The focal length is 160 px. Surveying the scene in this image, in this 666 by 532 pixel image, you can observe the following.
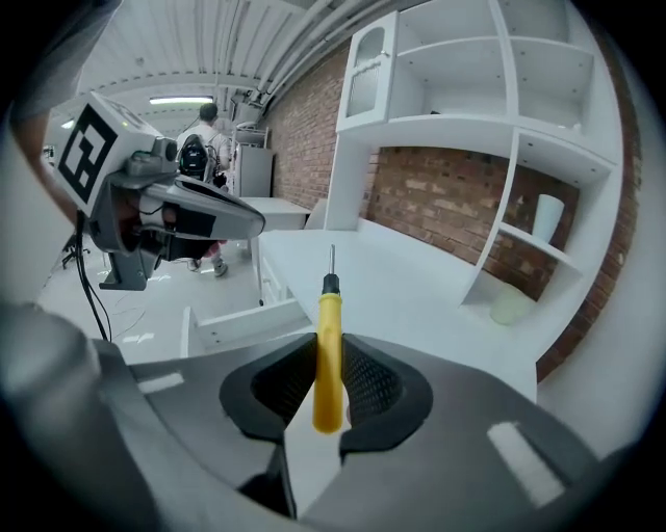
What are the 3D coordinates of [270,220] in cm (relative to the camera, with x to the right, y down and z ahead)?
(-53.6, -36.2, 127.8)

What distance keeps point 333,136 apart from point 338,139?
65.1 centimetres

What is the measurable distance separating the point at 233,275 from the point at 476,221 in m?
2.163

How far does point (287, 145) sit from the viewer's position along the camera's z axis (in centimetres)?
184.0

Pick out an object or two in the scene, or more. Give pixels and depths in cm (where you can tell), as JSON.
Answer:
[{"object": "white drawer", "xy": [234, 322], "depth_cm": 31.7}, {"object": "handle", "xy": [329, 311], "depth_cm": 12.2}, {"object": "pale dish", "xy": [509, 307]}, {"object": "cup", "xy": [546, 216]}]

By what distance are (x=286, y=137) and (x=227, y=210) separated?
8.244ft

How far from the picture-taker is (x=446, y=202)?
0.602 metres

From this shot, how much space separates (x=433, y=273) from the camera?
1.842 feet

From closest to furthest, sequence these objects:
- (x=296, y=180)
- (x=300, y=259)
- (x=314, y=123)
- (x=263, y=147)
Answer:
1. (x=300, y=259)
2. (x=314, y=123)
3. (x=296, y=180)
4. (x=263, y=147)

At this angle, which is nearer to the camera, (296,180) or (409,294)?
(409,294)

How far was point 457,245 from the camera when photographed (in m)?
0.601

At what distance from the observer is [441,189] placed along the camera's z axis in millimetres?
607

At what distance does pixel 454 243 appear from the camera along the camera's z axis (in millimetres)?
611

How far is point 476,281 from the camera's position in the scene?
0.339 metres

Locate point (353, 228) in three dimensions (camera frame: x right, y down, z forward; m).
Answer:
(0.133, -0.220, 0.977)

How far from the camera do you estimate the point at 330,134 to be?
1152 mm

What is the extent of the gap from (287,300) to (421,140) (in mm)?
798

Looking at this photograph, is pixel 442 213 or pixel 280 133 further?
pixel 280 133
